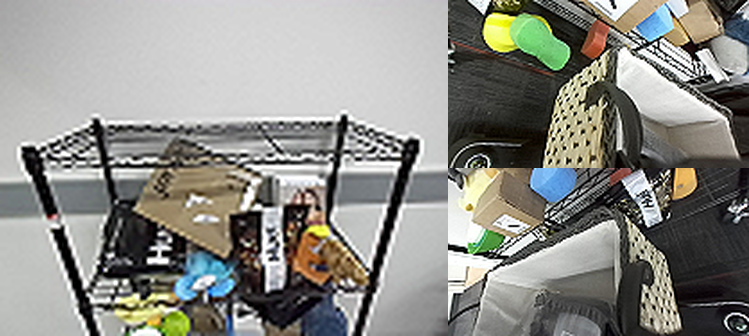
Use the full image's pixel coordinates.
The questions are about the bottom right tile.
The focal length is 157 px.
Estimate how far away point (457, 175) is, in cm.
63.9
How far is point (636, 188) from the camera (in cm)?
47.3
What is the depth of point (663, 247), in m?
0.723
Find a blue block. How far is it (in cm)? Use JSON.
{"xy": [552, 181], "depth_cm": 38.2}
